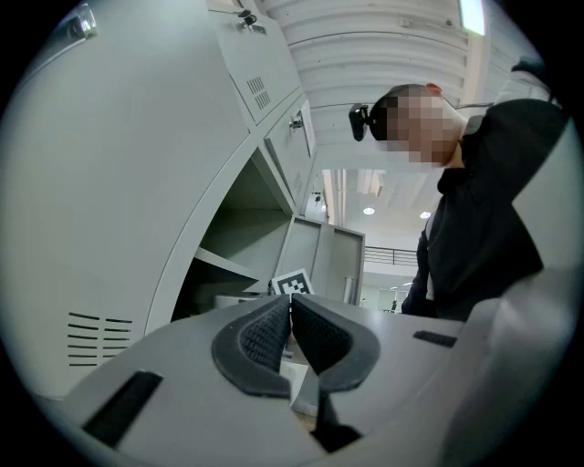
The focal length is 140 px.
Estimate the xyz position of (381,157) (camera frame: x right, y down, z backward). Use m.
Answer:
(1.017, -0.832, -1.263)

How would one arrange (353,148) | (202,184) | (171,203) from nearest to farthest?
(171,203), (202,184), (353,148)

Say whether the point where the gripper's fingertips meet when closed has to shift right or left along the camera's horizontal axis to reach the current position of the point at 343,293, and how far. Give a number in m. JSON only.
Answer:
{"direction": "right", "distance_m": 0.148}

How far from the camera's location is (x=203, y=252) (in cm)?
21.9

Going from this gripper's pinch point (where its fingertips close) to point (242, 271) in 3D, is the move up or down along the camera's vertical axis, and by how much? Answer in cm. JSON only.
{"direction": "down", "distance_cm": 4.5}

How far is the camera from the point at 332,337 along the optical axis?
65 mm

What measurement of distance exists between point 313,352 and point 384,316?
5.5cm

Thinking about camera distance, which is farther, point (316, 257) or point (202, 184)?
point (316, 257)

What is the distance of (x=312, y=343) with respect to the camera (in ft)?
0.264

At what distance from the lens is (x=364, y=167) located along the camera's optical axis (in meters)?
1.445

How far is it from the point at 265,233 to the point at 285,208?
0.365 ft

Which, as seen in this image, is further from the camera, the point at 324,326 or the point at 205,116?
the point at 205,116

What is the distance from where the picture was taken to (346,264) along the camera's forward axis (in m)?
0.407

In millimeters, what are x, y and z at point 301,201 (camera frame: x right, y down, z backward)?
(41, -114, -504)

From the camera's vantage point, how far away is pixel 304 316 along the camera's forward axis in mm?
91

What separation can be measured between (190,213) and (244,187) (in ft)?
0.868

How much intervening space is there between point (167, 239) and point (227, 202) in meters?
0.443

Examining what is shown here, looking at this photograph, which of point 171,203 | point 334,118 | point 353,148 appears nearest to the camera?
point 171,203

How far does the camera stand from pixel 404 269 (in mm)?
4424

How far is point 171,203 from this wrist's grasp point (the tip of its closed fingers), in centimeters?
15.7

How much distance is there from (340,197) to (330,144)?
3277mm

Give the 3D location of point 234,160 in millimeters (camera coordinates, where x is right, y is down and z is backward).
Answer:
(-89, -113, -198)

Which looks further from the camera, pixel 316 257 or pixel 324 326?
pixel 316 257

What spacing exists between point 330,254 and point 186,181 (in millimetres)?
396

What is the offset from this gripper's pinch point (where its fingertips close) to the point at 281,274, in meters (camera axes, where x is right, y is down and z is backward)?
(-0.034, 0.068, -0.275)

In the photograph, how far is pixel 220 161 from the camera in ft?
0.562

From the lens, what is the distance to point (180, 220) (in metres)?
0.130
